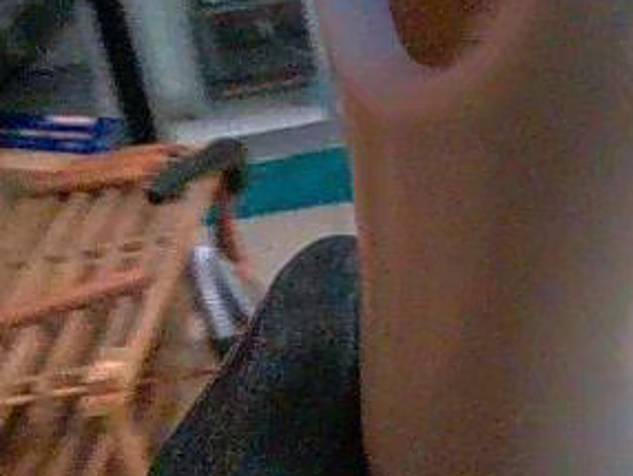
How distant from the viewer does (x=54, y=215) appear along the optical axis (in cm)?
117.3

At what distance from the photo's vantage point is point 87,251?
1.055 meters

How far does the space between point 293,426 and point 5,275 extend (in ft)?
3.419

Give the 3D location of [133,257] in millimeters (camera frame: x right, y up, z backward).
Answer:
(-202, -21, -1030)

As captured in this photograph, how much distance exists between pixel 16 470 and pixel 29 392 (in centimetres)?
23.4

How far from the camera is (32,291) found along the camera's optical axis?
0.994m

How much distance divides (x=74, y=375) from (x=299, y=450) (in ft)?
2.665

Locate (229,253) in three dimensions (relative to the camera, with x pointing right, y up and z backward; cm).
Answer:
(-12.6, -2.1, -133.3)

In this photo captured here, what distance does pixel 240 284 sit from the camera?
117.4 centimetres

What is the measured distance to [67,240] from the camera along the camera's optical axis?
1095 mm

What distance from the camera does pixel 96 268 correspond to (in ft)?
3.322

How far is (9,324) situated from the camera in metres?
0.917

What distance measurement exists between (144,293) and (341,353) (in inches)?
35.16

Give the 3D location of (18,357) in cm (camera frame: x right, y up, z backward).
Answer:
(-27.9, -11.1, -88.4)

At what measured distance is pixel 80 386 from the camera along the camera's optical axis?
0.822m

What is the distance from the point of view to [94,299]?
92.5 cm
